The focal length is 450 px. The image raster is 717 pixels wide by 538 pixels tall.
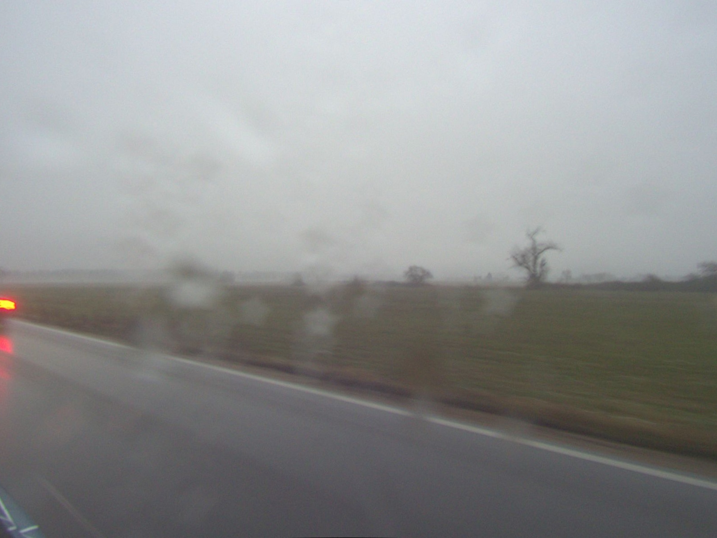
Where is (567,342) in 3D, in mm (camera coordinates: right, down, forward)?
(8834, 3036, 19179)

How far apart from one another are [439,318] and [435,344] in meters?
13.5

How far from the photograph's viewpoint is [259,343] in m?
18.8

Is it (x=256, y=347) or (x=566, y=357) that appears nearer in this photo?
(x=566, y=357)

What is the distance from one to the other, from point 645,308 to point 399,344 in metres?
30.3

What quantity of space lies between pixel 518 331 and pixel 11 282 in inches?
823

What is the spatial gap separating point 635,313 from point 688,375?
25.5 metres

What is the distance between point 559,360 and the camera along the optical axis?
1506 cm

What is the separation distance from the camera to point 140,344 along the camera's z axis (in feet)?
39.7

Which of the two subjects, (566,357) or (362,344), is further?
(362,344)

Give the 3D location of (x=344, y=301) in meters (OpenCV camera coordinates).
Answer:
(-1.77, 3.82, 54.93)

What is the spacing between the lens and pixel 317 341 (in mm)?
19212

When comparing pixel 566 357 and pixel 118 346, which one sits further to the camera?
pixel 566 357

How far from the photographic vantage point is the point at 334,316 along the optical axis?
32677 millimetres

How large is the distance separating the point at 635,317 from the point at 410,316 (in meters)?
15.4

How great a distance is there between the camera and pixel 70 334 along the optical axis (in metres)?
14.1

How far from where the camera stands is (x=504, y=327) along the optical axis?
25969 millimetres

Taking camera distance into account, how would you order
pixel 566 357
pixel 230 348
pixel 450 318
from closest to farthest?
1. pixel 566 357
2. pixel 230 348
3. pixel 450 318

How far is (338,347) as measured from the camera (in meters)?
17.3

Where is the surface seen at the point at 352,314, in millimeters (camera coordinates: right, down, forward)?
(-526, 3470, 35253)

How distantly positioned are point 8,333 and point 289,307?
105ft

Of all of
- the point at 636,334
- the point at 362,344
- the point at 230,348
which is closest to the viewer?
the point at 230,348

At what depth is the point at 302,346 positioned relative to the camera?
17491 millimetres
